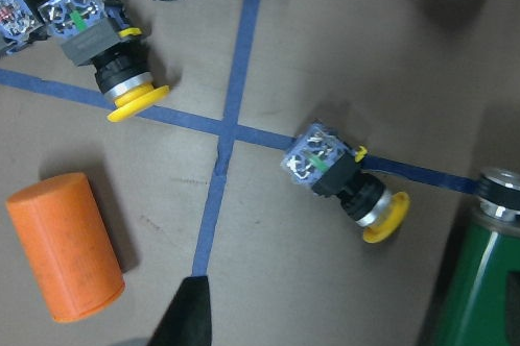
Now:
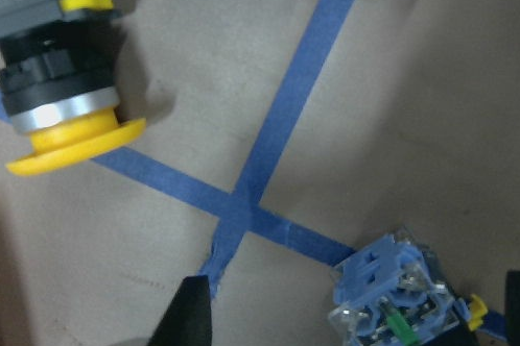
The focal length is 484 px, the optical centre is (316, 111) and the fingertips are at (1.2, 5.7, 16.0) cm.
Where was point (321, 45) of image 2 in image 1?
[248, 30]
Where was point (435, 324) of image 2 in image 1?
[334, 156]
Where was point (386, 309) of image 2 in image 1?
[307, 154]
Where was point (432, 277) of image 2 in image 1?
[329, 135]
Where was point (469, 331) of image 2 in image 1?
[355, 162]
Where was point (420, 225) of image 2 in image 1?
[326, 116]
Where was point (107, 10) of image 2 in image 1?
[138, 35]
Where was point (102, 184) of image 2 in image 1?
[153, 130]
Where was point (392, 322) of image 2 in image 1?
[312, 161]
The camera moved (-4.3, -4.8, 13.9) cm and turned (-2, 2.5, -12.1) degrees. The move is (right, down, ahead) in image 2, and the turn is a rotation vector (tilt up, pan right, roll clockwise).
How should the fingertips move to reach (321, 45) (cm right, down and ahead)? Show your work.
Same point in image 1: (248, 30)
Lens distortion: small
Without the rotation = (248, 30) rotated by (2, -2.5, 12.1) degrees = (247, -3)
Parallax in x = 247 - 321 = -74 px
Pixels from centre = 247 - 316 = -69 px
Depth = (focal length * move right - pixels from centre * move ahead) / parallax = (484 * (-4.3) - (-69) * 13.9) / (-74) = (-2081.2 - (-959.1)) / (-74) = -1122.1 / (-74) = 15.2 cm
Right of the camera = (x - centre x) * depth / focal length = (321 - 316) * 15.2 / 484 = 0.2 cm
Down from the camera = (y - centre y) * depth / focal length = (45 - 111) * 15.2 / 484 = -2.1 cm
Offset = (right, down, depth) - fingertips = (0.2, -2.1, 15.2) - (1.2, 5.7, 16.0) = (-1.0, -7.8, -0.8) cm
If I closed now, would that point be between the fingertips? no
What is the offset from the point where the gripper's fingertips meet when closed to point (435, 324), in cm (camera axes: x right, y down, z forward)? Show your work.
Same point in image 1: (334, 156)
Lens distortion: small
Without the rotation = (334, 156) rotated by (2, -2.5, 12.1) degrees = (305, 140)
Parallax in y = 140 - 324 = -184 px
Pixels from centre = 140 - 111 = 29 px
Depth = (focal length * move down - pixels from centre * move ahead) / parallax = (484 * (-4.8) - 29 * 13.9) / (-184) = (-2323.2 - 403.1) / (-184) = -2726.3 / (-184) = 14.8 cm
Right of the camera = (x - centre x) * depth / focal length = (435 - 316) * 14.8 / 484 = 3.6 cm
Down from the camera = (y - centre y) * depth / focal length = (324 - 111) * 14.8 / 484 = 6.5 cm
Offset = (right, down, depth) - fingertips = (3.6, 6.5, 14.8) - (1.2, 5.7, 16.0) = (2.4, 0.8, -1.2) cm
If I closed now, would that point be between the fingertips? maybe
